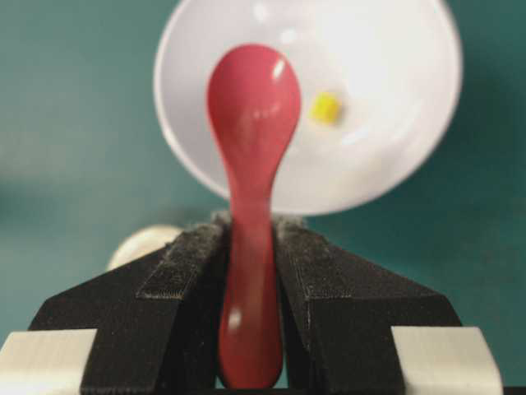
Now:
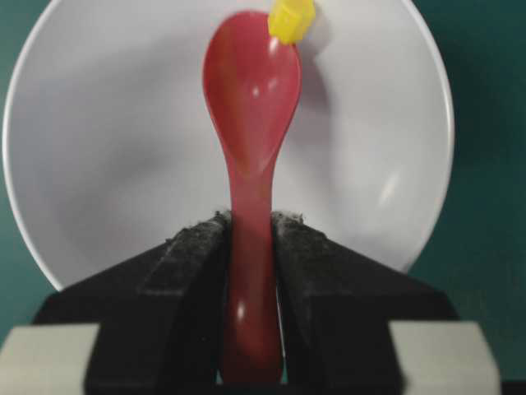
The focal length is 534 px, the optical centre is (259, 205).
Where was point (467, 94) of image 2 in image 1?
[486, 67]
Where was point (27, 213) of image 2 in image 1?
[171, 108]
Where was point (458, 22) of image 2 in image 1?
[480, 17]
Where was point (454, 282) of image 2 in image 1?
[474, 203]
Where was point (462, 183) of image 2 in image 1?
[481, 130]
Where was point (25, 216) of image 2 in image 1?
[170, 109]
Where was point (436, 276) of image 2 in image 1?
[460, 198]
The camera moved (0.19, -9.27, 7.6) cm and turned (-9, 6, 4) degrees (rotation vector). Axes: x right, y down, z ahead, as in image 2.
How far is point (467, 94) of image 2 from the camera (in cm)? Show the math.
Match in image 1: (486, 67)
Lens distortion: small
With the camera's turn undone = (486, 67) rotated by (9, -6, -4) degrees = (420, -34)
Disparity in y = -34 - 94 = -128 px
Pixels from centre = -34 - 205 = -239 px
Depth = (focal length * move down - pixels from centre * move ahead) / disparity = (534 * (-9.27) - (-239) * 7.6) / (-128) = (-4950.18 - (-1816.4)) / (-128) = -3133.78 / (-128) = 24.5 cm
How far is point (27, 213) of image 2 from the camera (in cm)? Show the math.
Match in image 1: (171, 108)
Lens distortion: small
With the camera's turn undone = (171, 108) rotated by (9, -6, -4) degrees = (97, 23)
Disparity in y = 23 - 213 = -190 px
Pixels from centre = 23 - 205 = -182 px
Depth = (focal length * move down - pixels from centre * move ahead) / disparity = (534 * (-9.27) - (-182) * 7.6) / (-190) = (-4950.18 - (-1383.2)) / (-190) = -3566.98 / (-190) = 18.8 cm
